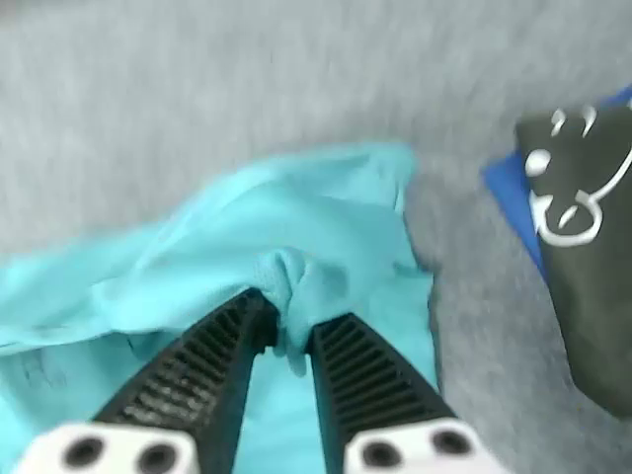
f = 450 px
[request] depth from camera for pixel x=471, y=183
Options: 78.6 centimetres | 135.5 centimetres | 45.6 centimetres | 26.4 centimetres
[reply] 26.4 centimetres
[request] What's the depth of pixel x=444, y=192 in this frame?
Options: 7.1 centimetres | 3.7 centimetres | 13.8 centimetres | 26.7 centimetres
[reply] 26.7 centimetres
[request] Of pixel x=147, y=419 and pixel x=87, y=49, which sits deeper in the scene?
Options: pixel x=147, y=419 | pixel x=87, y=49
[reply] pixel x=87, y=49
[request] please estimate depth for pixel x=421, y=103
Options: 27.2 centimetres | 6.5 centimetres | 55.8 centimetres | 13.3 centimetres
[reply] 27.2 centimetres
[request] How much further from the lens than pixel x=403, y=281 is pixel x=151, y=171?
Options: 6.0 centimetres | 23.5 centimetres | 11.9 centimetres | 3.0 centimetres
[reply] 6.0 centimetres
[request] If you stretched a string from pixel x=87, y=49 straight to pixel x=403, y=281, how long would it be?
Options: 27.1 centimetres | 12.8 centimetres | 18.6 centimetres
[reply] 27.1 centimetres
